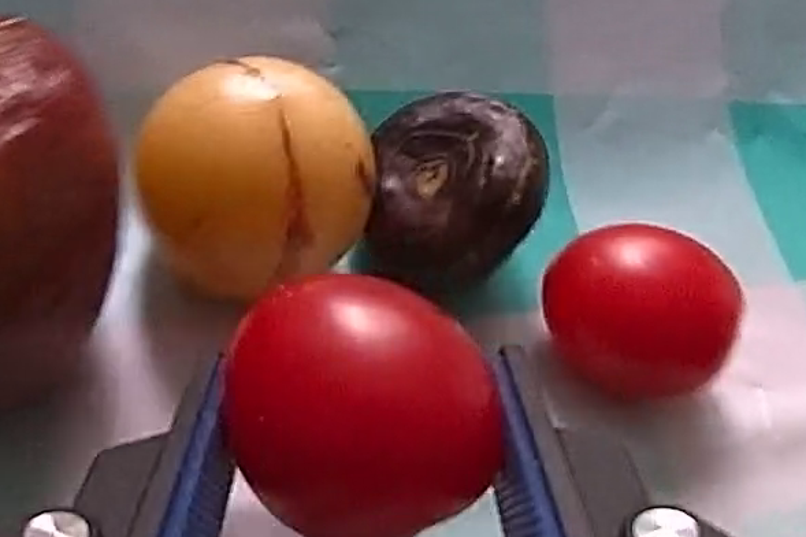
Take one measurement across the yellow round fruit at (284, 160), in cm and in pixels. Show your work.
Physical size ≈ 4.2 cm
Endpoints: (146, 218), (364, 127)
Size in pixels = √((364 − 146)² + (218 − 127)²) = 236 px
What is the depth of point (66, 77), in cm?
12.0
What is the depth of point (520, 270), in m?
0.18
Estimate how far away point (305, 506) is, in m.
0.10
